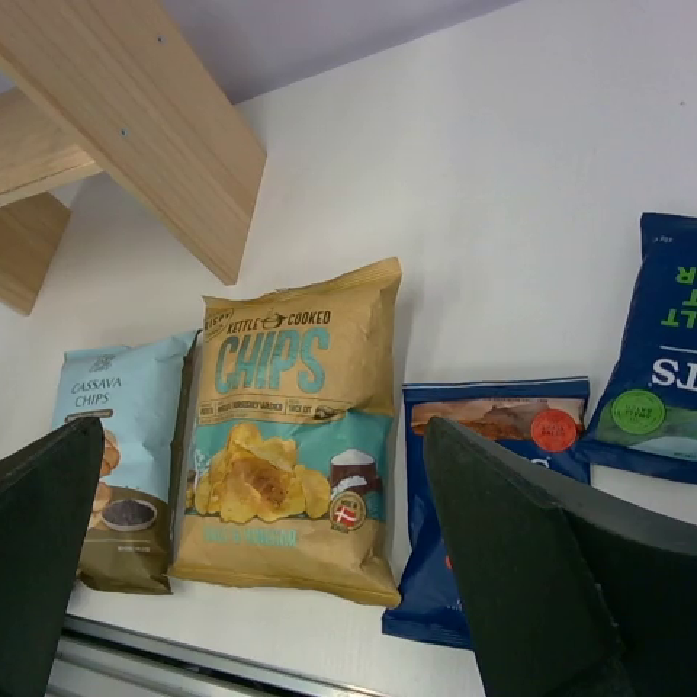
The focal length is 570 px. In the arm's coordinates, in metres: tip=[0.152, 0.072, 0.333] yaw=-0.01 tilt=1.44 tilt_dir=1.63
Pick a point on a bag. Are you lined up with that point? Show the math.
Bag: at (288, 479)
Going straight down, the gripper lands at: (503, 596)
Error right in the image ≈ -0.131 m
Error up in the image ≈ 0.089 m
Image right, in the arm's axes = (cos(yaw), sin(yaw)) = (cos(-0.01), sin(-0.01)) = (1.000, -0.010)
Image up, in the arm's axes = (-sin(yaw), cos(yaw)) = (0.010, 1.000)
Move = error right * image right + error up * image up = -0.131 * (1.000, -0.010) + 0.089 * (0.010, 1.000) = (-0.130, 0.090) m
Target = tip + move = (0.152, 0.072) + (-0.130, 0.090) = (0.022, 0.162) m
Distance to move = sqrt((-0.130)^2 + 0.090^2) = 0.158 m
Lined up (within 0.02 m)? 0.158 >= 0.02, so no
